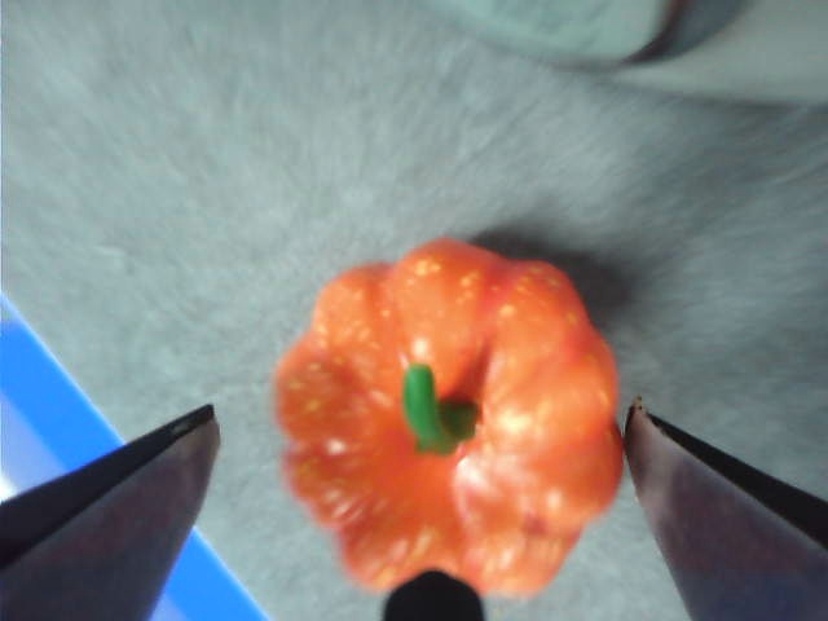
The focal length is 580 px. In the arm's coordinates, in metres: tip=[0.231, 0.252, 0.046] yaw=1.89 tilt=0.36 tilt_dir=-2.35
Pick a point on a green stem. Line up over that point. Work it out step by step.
Green stem: at (430, 410)
Going straight down, the gripper lands at: (423, 421)
Offset right in the picture ≈ 0.005 m
Offset up in the picture ≈ 0.008 m
Picture right, in the arm's axes = (cos(yaw), sin(yaw)) = (cos(1.89), sin(1.89)) = (-0.314, 0.949)
Picture up, in the arm's axes = (-sin(yaw), cos(yaw)) = (-0.949, -0.314)
Move = offset right × picture right + offset up × picture up = 0.005 × (-0.314, 0.949) + 0.008 × (-0.949, -0.314) = (-0.009, 0.002) m
New position = tip + move = (0.231, 0.252) + (-0.009, 0.002) = (0.222, 0.254) m
Length of the move = √((-0.009)² + 0.002²) = 0.009 m
Lined up to begin with (within 0.02 m)? 0.009 < 0.02, so yes
